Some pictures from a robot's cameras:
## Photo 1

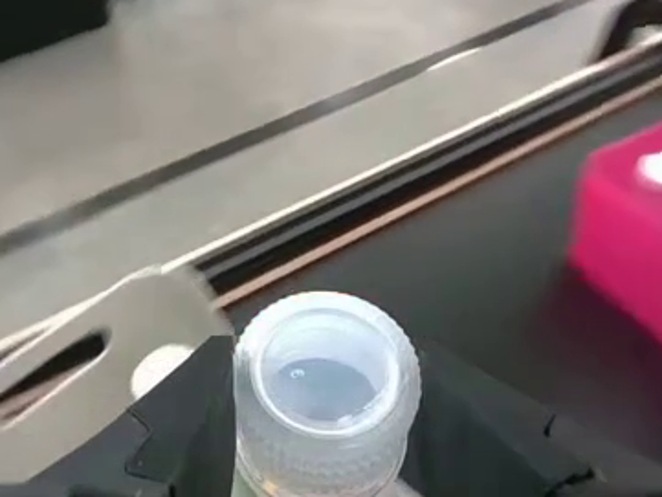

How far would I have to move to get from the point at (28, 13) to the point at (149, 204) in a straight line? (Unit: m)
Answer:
1.05 m
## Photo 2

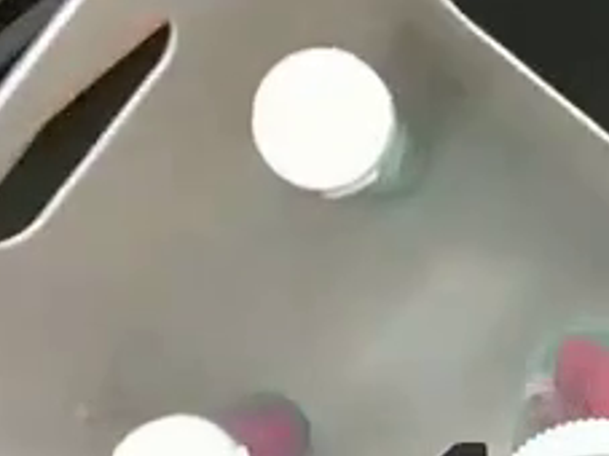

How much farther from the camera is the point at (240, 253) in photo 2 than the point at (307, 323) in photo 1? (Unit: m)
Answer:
0.14 m
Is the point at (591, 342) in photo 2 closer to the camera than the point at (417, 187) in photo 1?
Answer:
yes
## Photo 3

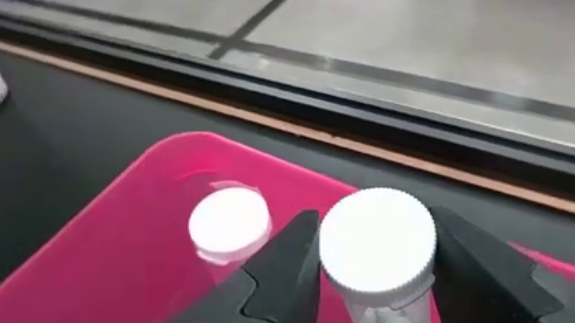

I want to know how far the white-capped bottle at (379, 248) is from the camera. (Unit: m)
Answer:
0.09 m
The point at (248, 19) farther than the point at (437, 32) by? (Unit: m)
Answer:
0.30 m
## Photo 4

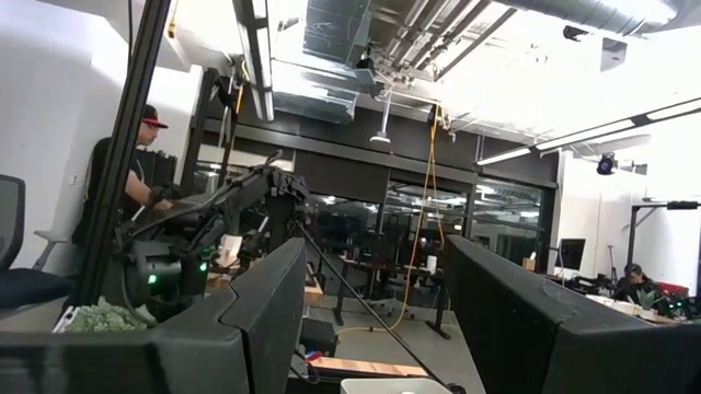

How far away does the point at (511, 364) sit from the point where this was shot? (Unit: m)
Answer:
0.07 m
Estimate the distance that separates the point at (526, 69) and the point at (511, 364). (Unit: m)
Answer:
4.00 m
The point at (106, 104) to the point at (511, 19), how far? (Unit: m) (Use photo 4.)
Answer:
3.51 m
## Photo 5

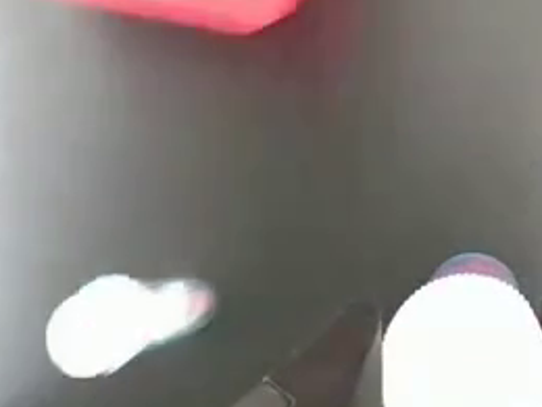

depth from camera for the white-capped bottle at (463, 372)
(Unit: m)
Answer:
0.10 m
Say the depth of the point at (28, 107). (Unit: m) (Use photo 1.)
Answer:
1.95 m
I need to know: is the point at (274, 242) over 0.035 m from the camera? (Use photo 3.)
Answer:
yes
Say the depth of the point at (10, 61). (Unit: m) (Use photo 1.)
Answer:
2.13 m
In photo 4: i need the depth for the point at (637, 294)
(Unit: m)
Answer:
3.23 m
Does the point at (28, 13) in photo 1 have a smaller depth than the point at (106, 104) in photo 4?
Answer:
yes
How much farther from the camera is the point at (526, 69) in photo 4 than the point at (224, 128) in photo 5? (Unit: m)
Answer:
3.17 m
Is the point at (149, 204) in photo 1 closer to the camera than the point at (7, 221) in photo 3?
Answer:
no
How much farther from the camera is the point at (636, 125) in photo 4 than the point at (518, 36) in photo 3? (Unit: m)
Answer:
1.25 m
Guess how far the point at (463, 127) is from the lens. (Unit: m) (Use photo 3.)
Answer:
0.24 m
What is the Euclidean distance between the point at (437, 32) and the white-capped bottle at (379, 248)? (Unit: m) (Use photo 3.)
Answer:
1.93 m
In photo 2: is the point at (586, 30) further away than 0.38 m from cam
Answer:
no
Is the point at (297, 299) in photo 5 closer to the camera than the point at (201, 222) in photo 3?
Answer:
no
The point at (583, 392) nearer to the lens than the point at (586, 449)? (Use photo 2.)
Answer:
no
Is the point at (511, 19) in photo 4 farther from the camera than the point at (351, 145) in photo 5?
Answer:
yes
